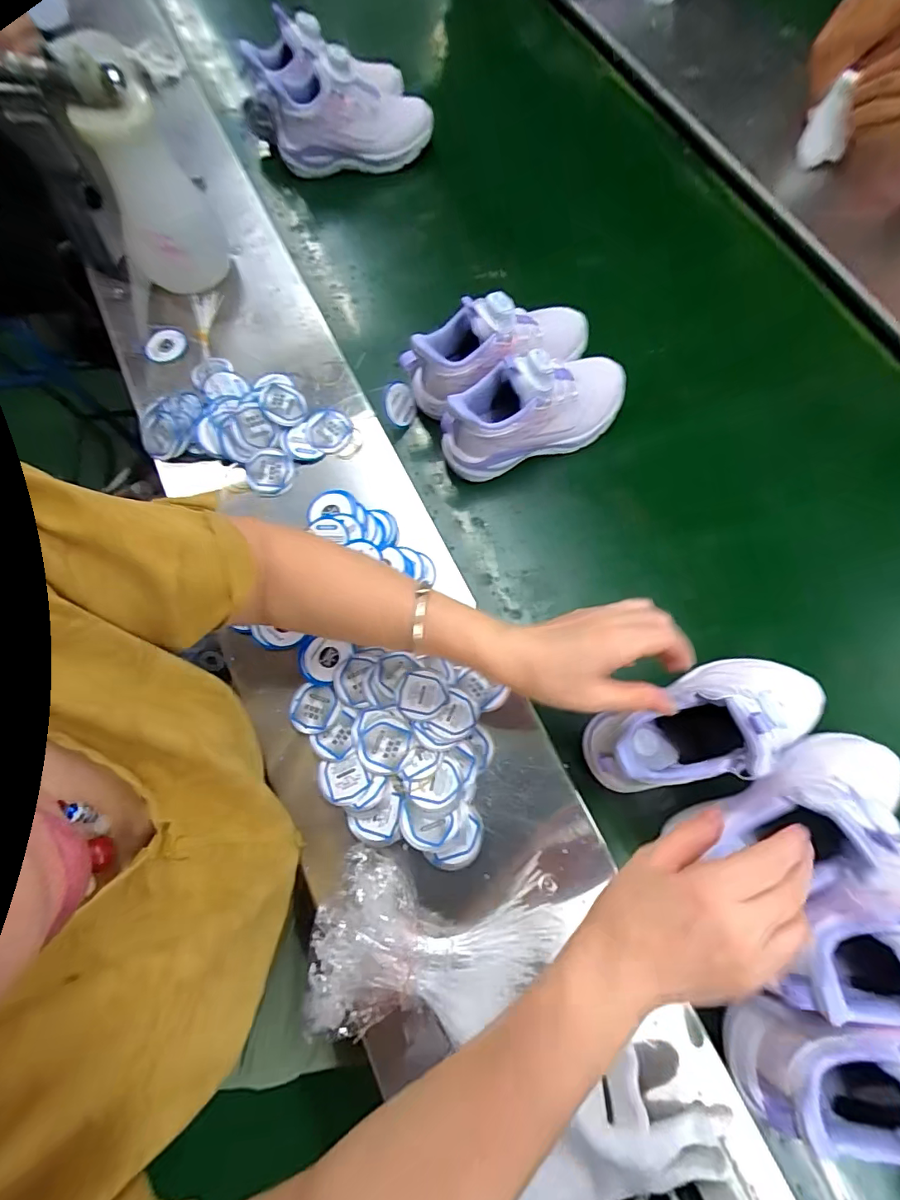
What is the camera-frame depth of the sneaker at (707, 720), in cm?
38.5
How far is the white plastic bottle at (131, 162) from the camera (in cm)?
48.8
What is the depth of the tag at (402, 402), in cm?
55.0
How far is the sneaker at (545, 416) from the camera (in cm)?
50.9
